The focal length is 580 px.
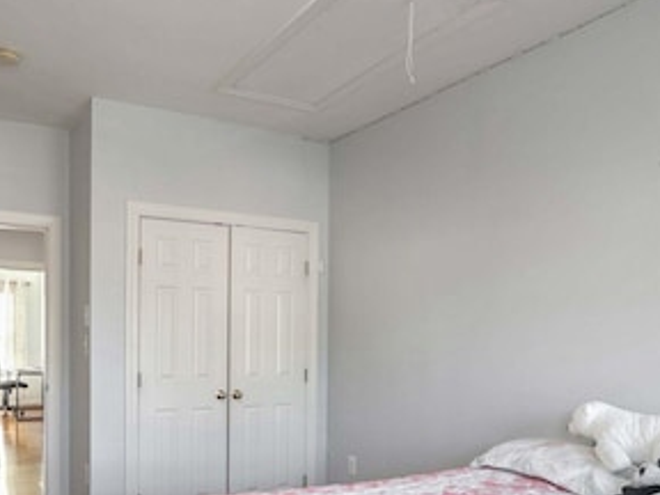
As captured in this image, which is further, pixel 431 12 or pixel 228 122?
pixel 228 122

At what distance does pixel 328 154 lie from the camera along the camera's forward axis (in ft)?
15.1

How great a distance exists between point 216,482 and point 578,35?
131 inches

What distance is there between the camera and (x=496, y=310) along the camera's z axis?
3.18m

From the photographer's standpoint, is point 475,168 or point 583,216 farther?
point 475,168

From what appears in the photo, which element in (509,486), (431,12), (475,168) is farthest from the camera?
(475,168)

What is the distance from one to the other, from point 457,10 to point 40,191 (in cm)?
291

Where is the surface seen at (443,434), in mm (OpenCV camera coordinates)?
(647, 1106, 3348)

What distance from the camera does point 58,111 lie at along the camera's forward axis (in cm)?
379

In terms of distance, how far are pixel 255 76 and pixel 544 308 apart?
6.56 ft

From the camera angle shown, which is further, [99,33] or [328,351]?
[328,351]

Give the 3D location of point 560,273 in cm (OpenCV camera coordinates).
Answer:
(108, 15, 291)

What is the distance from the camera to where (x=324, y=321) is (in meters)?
4.45

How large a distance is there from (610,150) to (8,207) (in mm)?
3607

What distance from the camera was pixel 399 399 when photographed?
3.70 metres

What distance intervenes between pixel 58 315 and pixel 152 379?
1.01 m

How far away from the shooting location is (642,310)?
2.58 metres

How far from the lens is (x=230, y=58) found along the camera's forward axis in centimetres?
322

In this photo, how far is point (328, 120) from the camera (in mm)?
4144

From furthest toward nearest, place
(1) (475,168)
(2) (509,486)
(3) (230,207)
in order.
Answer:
(3) (230,207) > (1) (475,168) > (2) (509,486)

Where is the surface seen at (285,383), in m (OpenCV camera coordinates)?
(-0.35, 1.03, 4.19)

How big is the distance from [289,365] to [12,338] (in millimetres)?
7945

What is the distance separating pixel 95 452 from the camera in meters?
3.30
